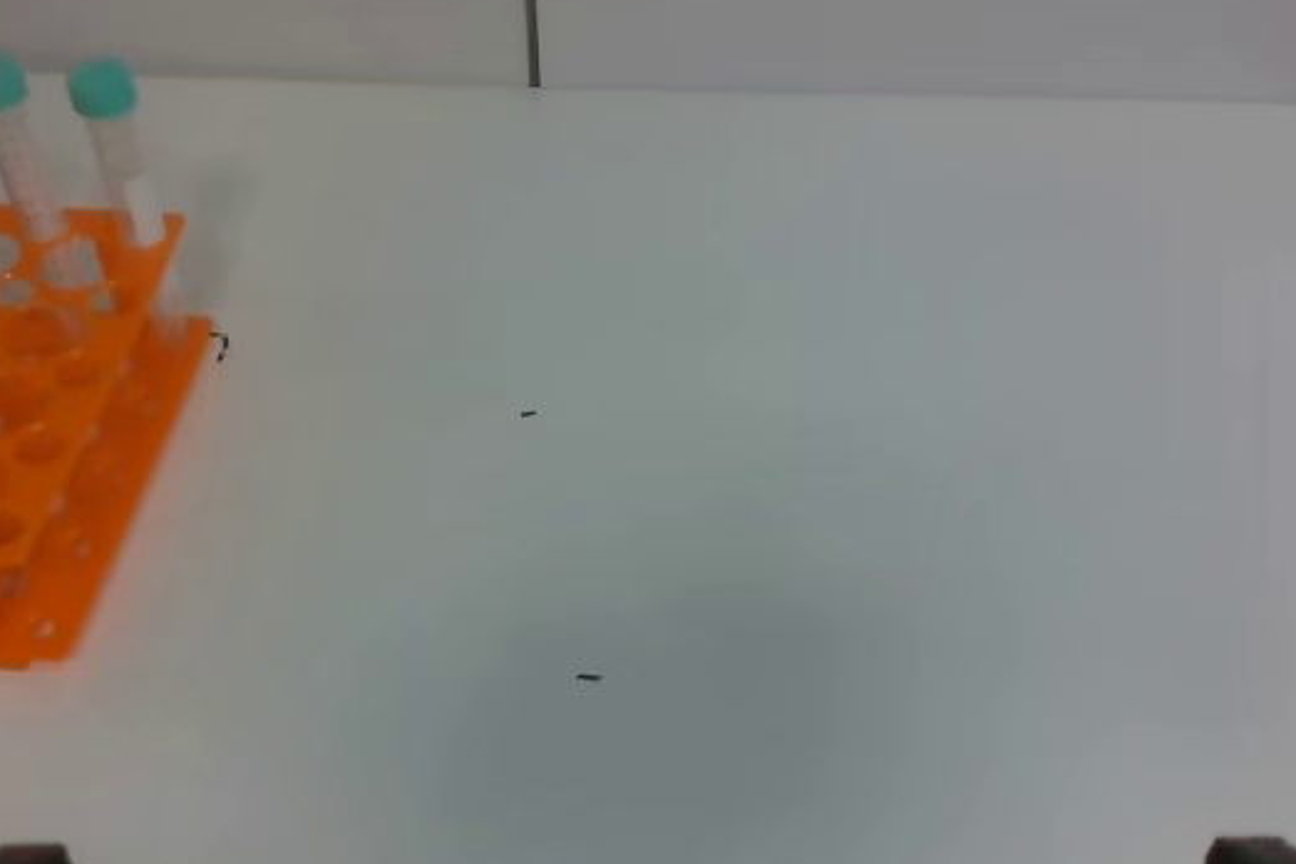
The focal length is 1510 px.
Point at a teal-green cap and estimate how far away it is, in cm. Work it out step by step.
Pixel: (103, 93)
Endpoints: (68, 88), (135, 88)
Apparent span = 135 - 68 = 67 px
Actual span ~ 2.0 cm
Depth = focal length * actual span / apparent span = 1510 * 2.0 / 67 = 45.1 cm
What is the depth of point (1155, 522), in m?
0.515
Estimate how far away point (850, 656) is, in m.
0.475
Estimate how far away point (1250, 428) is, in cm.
54.6
